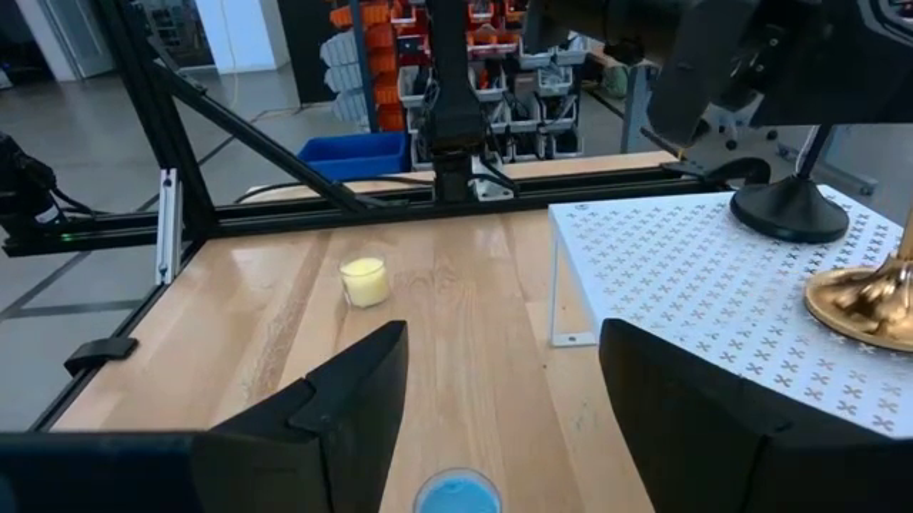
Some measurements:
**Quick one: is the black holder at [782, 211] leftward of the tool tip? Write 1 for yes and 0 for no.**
0

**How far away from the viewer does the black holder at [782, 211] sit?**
29.3 cm

